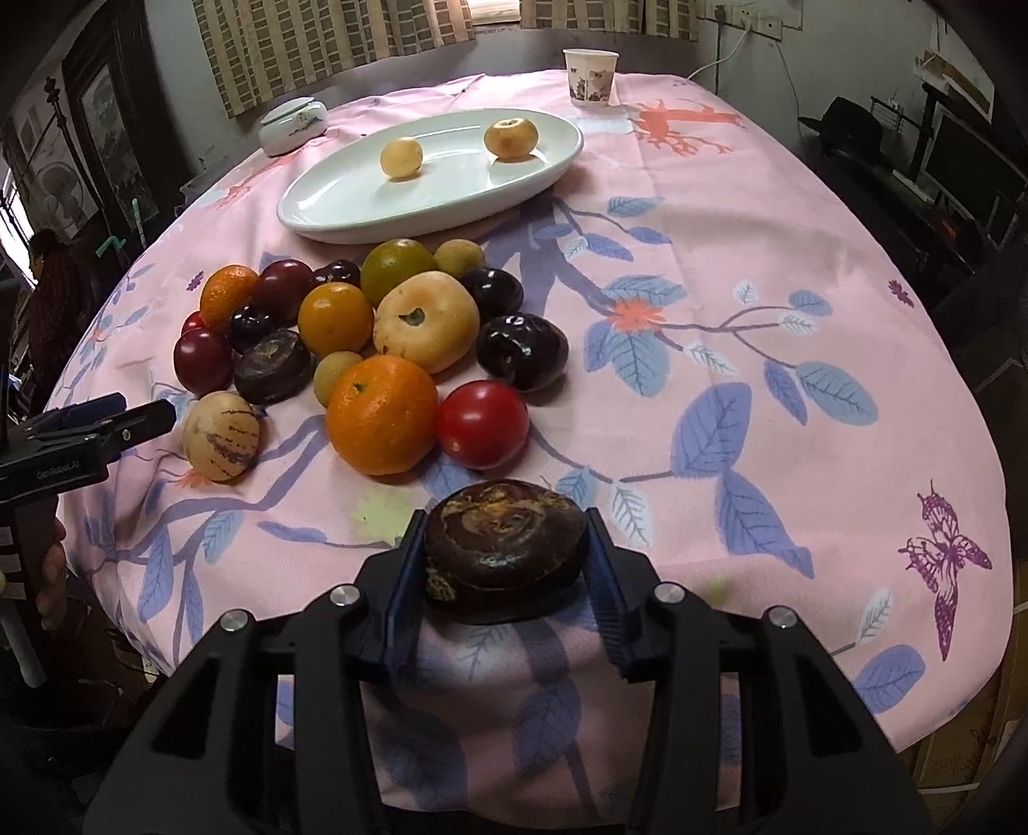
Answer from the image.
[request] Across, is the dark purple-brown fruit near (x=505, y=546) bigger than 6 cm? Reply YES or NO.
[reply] NO.
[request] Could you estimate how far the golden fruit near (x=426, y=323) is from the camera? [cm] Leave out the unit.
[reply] 15.5
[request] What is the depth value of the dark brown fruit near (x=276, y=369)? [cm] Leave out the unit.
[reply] 16.3
